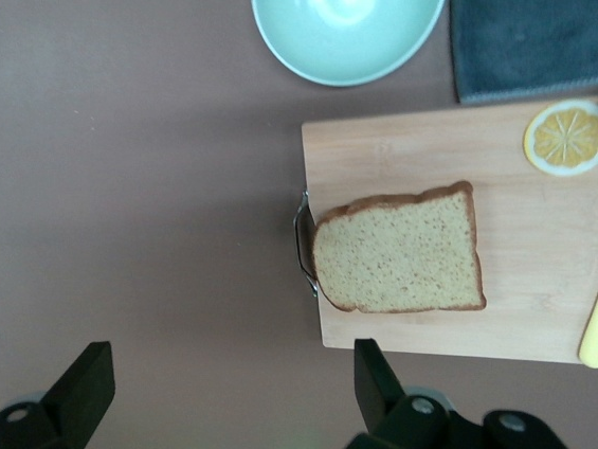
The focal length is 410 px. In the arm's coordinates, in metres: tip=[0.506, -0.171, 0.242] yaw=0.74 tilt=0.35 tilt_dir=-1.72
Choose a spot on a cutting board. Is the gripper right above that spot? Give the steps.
Cutting board: at (536, 216)
Where the gripper would land: (317, 180)
Error right in the image: about 0.183 m
Error up in the image: about -0.018 m
Image right, in the arm's axes = (cos(yaw), sin(yaw)) = (cos(0.74), sin(0.74)) = (0.738, 0.674)
Image up, in the arm's axes = (-sin(yaw), cos(yaw)) = (-0.674, 0.738)
Move = error right * image right + error up * image up = 0.183 * (0.738, 0.674) + (-0.018) * (-0.674, 0.738) = (0.147, 0.110) m
Target = tip + move = (0.506, -0.171) + (0.147, 0.110) = (0.653, -0.061) m
Distance to move = sqrt(0.147^2 + 0.110^2) = 0.184 m
Lined up (within 0.02 m)? 0.184 >= 0.02, so no
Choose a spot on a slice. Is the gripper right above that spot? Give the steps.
Slice: at (392, 253)
Where the gripper would land: (317, 180)
Error right in the image: about 0.071 m
Error up in the image: about -0.058 m
Image right, in the arm's axes = (cos(yaw), sin(yaw)) = (cos(0.74), sin(0.74)) = (0.738, 0.674)
Image up, in the arm's axes = (-sin(yaw), cos(yaw)) = (-0.674, 0.738)
Move = error right * image right + error up * image up = 0.071 * (0.738, 0.674) + (-0.058) * (-0.674, 0.738) = (0.091, 0.005) m
Target = tip + move = (0.506, -0.171) + (0.091, 0.005) = (0.597, -0.166) m
Distance to move = sqrt(0.091^2 + 0.005^2) = 0.091 m
Lined up (within 0.02 m)? 0.091 >= 0.02, so no
